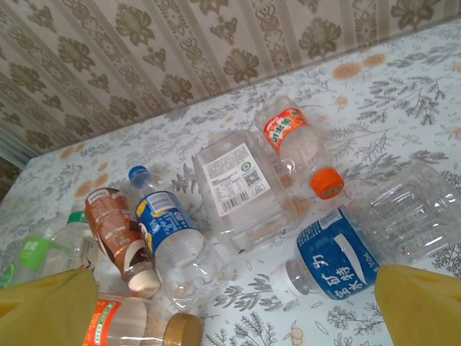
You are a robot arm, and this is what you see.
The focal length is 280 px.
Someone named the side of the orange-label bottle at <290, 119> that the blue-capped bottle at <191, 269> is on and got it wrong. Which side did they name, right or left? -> right
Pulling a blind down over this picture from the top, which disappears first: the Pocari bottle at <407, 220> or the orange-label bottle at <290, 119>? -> the orange-label bottle
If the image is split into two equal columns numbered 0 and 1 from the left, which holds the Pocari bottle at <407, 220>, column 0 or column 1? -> column 1
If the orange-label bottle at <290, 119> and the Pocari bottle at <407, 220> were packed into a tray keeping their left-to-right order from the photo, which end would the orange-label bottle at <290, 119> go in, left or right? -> left
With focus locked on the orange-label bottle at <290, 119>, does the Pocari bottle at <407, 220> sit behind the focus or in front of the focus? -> in front of the focus
